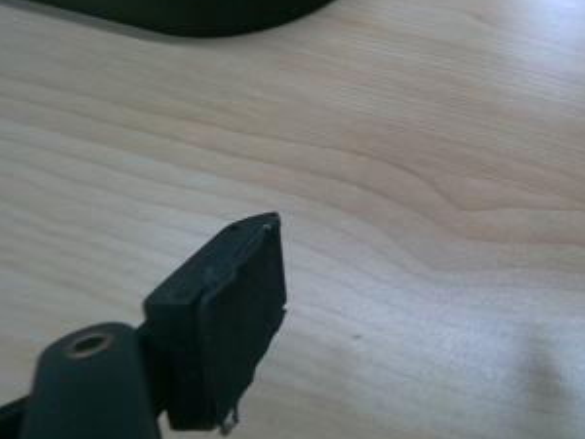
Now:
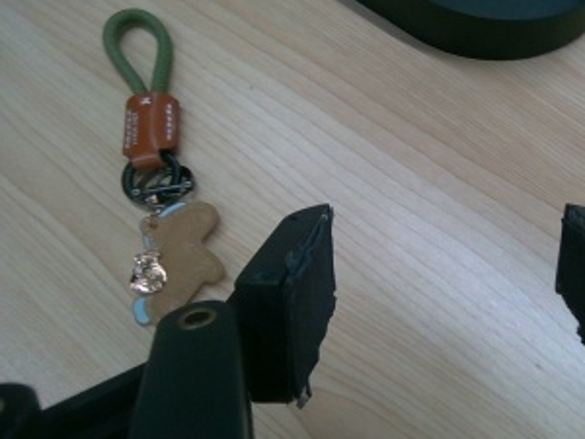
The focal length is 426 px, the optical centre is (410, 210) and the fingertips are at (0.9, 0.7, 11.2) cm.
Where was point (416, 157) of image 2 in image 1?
[172, 146]
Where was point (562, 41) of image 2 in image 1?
out of view
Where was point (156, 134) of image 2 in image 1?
out of view
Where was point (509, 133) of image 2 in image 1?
[283, 93]
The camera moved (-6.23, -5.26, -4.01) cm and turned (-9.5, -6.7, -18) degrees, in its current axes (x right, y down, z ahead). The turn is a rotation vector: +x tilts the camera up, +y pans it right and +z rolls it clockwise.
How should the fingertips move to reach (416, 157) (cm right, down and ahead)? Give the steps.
Match in image 1: (172, 146)
Lens distortion: small
Corrected for the turn = (172, 146) rotated by (9.5, 6.7, 18) degrees = (264, 14)
Disparity in x = 264 - 416 = -152 px
Pixels from centre = 264 - 410 = -146 px
Depth = (focal length * move right - pixels from centre * move ahead) / disparity = (426 * (-6.23) - (-146) * (-4.01)) / (-152) = (-2653.98 - 585.46) / (-152) = -3239.44 / (-152) = 21.3 cm
Right of the camera = (x - centre x) * depth / focal length = (416 - 410) * 21.3 / 426 = 0.3 cm
Down from the camera = (y - centre y) * depth / focal length = (157 - 210) * 21.3 / 426 = -2.7 cm
From the fingertips = (right, down, depth) - fingertips = (0.3, -2.7, 21.3) - (0.9, 0.7, 11.2) = (-0.6, -3.4, 10.1) cm
Is that point where the fingertips would close? no
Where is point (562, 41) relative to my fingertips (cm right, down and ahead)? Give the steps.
Match in image 1: out of view, so can't triangulate
Depth by eye: about 23.1 cm
Right of the camera = (x - centre x) * depth / focal length = (562 - 410) * 23.1 / 426 = 8.2 cm
Down from the camera = (y - centre y) * depth / focal length = (41 - 210) * 23.1 / 426 = -9.2 cm
From the fingertips = (right, down, depth) - fingertips = (8.2, -9.2, 23.1) - (0.9, 0.7, 11.2) = (7.3, -9.9, 11.9) cm
Is that point where the fingertips would close? no
